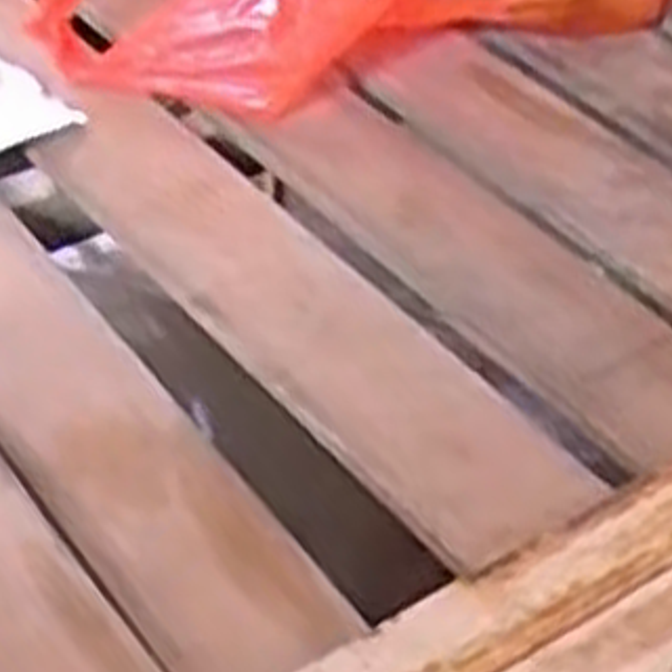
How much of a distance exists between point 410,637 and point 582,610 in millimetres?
53

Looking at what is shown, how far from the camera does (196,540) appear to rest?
0.505m

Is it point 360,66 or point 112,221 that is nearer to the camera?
point 112,221

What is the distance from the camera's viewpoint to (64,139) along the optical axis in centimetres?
65.3

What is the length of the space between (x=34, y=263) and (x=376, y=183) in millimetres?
137

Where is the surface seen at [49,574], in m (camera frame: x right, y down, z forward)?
(-0.086, 0.072, 0.479)

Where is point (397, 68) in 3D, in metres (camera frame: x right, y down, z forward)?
(0.028, -0.119, 0.716)

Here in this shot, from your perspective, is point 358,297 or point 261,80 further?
point 261,80

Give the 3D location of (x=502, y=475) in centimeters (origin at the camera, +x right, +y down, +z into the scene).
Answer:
(5.5, 4.6, 51.6)

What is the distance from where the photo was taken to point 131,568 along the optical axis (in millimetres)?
503

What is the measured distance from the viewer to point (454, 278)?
1.903 ft

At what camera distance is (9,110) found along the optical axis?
661mm

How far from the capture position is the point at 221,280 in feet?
1.918

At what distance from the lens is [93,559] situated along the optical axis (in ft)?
1.666

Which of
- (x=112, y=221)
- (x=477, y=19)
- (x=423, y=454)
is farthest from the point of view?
(x=477, y=19)

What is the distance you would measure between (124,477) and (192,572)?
0.147ft

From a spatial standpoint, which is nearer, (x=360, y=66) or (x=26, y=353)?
(x=26, y=353)

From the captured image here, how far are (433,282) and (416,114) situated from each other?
0.147 m

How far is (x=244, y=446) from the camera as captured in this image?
0.788 m

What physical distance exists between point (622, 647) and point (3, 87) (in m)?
0.361

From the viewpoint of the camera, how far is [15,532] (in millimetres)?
487

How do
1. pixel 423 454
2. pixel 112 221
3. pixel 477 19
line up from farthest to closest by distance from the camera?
1. pixel 477 19
2. pixel 112 221
3. pixel 423 454

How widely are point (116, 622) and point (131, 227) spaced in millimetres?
186
